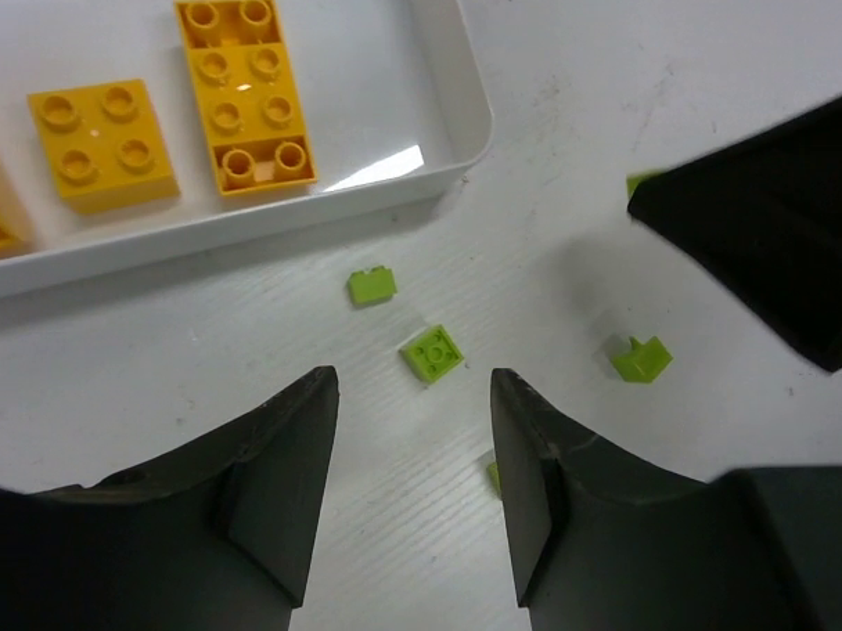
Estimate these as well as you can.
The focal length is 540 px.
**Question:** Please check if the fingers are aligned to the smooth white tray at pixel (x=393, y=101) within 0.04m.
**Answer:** Yes.

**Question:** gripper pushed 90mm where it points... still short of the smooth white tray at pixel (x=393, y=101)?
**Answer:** Yes.

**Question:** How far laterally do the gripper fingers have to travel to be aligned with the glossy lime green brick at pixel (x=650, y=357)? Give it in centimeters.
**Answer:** 9.1 right

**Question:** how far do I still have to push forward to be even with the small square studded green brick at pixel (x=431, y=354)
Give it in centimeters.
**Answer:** 3.5

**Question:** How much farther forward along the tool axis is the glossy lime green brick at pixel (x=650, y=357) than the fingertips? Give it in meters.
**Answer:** 0.046

